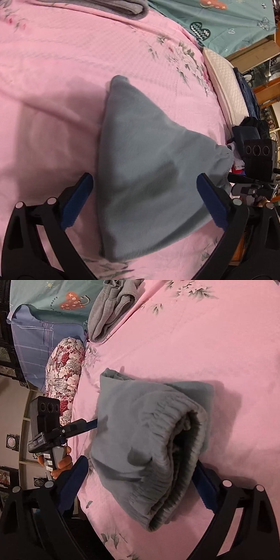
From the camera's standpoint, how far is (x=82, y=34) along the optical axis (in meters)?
0.136

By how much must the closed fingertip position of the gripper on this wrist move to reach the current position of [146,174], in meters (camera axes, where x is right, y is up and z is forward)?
(0.003, -0.003, 0.002)

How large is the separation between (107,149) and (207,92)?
1.436 feet

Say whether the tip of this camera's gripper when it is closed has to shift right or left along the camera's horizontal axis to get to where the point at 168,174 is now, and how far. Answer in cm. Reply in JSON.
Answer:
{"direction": "right", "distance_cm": 3.0}

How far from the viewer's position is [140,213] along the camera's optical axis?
11.9 centimetres

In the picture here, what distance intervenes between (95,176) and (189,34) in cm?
63.1

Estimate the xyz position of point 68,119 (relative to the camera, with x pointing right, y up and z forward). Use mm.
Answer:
(-67, 19, 111)

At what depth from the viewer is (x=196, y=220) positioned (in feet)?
0.475

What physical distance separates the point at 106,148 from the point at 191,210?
138 mm

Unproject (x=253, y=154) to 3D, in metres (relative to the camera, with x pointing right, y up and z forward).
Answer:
(0.243, -0.032, 0.205)

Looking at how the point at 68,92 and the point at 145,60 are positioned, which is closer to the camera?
the point at 68,92

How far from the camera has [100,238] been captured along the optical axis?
9.5 cm

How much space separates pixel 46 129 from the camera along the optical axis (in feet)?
0.315

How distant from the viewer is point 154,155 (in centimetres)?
14.4

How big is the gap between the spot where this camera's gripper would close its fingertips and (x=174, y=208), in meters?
0.064

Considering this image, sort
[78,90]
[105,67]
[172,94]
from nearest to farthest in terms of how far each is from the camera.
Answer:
[78,90] → [105,67] → [172,94]

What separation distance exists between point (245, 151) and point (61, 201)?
0.331 metres

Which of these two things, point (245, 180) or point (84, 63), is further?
point (245, 180)

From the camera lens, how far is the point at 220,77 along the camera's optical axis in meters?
0.476

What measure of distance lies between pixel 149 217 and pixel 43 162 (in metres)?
0.115

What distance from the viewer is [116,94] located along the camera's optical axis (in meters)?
0.137

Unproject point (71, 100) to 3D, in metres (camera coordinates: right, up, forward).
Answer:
(-0.070, 0.040, 0.118)

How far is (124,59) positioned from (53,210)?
0.207 metres

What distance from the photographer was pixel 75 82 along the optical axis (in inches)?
4.90

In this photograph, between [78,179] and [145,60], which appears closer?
[78,179]

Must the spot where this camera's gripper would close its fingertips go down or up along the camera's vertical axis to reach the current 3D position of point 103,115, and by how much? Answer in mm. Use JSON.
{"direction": "up", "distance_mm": 57}

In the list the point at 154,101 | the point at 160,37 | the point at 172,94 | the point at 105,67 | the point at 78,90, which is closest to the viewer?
the point at 78,90
